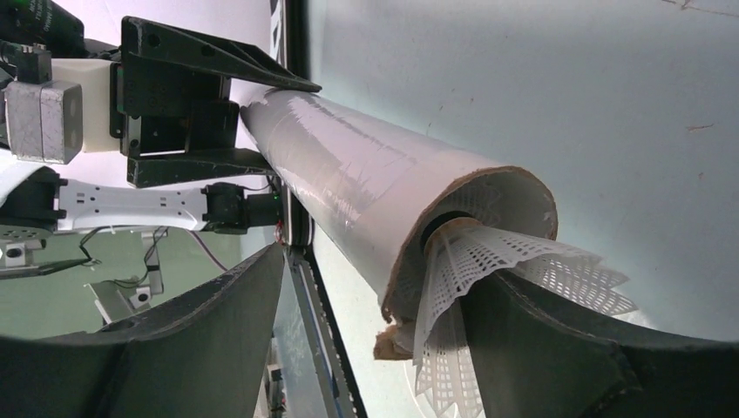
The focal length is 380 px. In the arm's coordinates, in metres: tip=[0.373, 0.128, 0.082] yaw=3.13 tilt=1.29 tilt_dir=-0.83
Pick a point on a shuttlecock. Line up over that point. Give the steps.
Shuttlecock: at (471, 248)
Going straight down, the gripper lands at: (507, 238)
Offset right in the picture: about 0.048 m (measured parallel to the ground, though from here the point appears left of the landing spot)
Offset up in the picture: about 0.011 m (measured parallel to the ground, though from here the point appears below the landing spot)
Picture right, in the arm's axes = (cos(yaw), sin(yaw)) = (cos(3.13), sin(3.13)) = (-1.000, 0.012)
Picture up, in the arm's axes = (-sin(yaw), cos(yaw)) = (-0.012, -1.000)
Move = offset right * picture right + offset up * picture up = 0.048 * (-1.000, 0.012) + 0.011 * (-0.012, -1.000) = (-0.048, -0.010) m
Target = tip + move = (0.373, 0.128) + (-0.048, -0.010) = (0.325, 0.118) m
Distance to move = sqrt((-0.048)^2 + (-0.010)^2) = 0.049 m
Lined up to begin with (within 0.02 m)? 0.049 >= 0.02, so no
